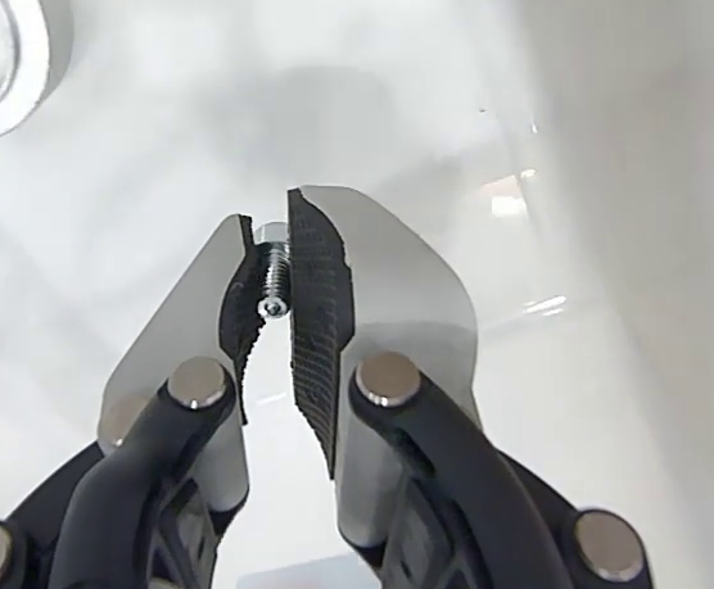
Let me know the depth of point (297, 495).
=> About 22.3 centimetres.
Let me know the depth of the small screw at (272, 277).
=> About 12.3 centimetres.
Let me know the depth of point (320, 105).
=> About 13.2 centimetres.
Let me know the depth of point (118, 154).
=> About 13.9 centimetres.
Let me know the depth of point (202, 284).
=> About 10.8 centimetres.
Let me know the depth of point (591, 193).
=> About 13.9 centimetres.
